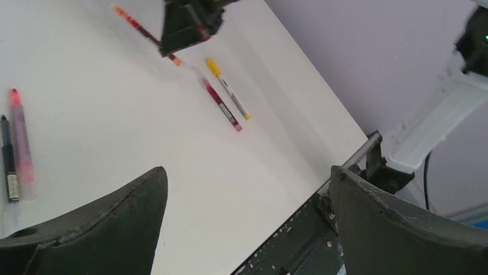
(1) Right or left? Which way must the pink pen at pixel [21, 143] be moved for it to appear horizontally centred in the photo?
Solution: Right
(2) Where the black pen at pixel [7, 157] currently is, that's where the pink pen at pixel [21, 143] should go; what's the move in the camera's left/right, up/down and forward/back directions?
Solution: 5 mm to the left, 15 mm down, 12 mm back
